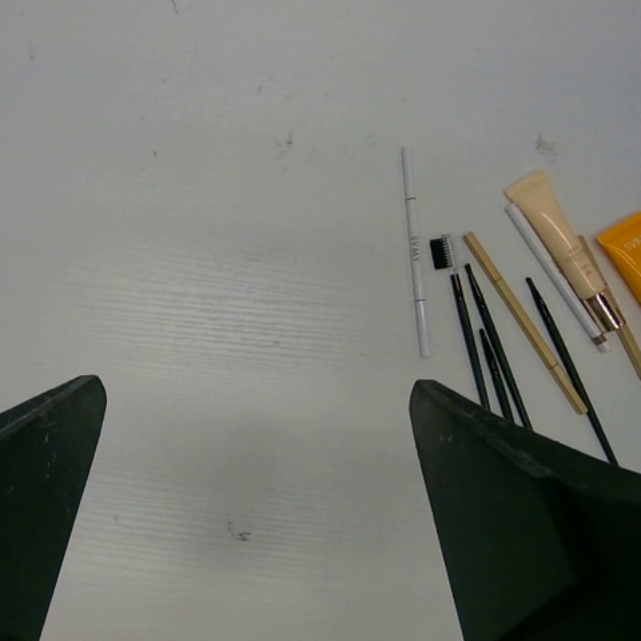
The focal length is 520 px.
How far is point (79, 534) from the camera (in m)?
0.336
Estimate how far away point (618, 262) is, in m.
0.373
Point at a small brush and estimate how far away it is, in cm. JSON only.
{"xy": [440, 246], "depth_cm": 37.2}
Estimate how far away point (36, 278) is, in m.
0.350
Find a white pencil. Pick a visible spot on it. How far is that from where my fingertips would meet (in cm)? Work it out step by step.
Where the fingertips would meet: pixel (257, 388), depth ≈ 14.9 cm
White pencil: pixel (514, 212), depth ≈ 37.6 cm
Ahead = object depth − fingertip depth = 37.6 − 14.9 = 22.7 cm
Right of the fingertips ≈ 17.8 cm
Down from the fingertips ≈ -10.1 cm
Total distance = √(ahead² + right² + down²) = √(22.7² + 17.8² + (-10.1)²) = 30.6 cm
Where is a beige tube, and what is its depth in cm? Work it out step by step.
Location: (532, 192)
Edge pixels: (523, 179), (606, 332)
Span in the image = √((606 − 523)² + (332 − 179)²) = 174 px
True span ≈ 12.4 cm
Distance = focal length × true span ÷ span in the image = 520 × 12.4 ÷ 174 = 37.1 cm
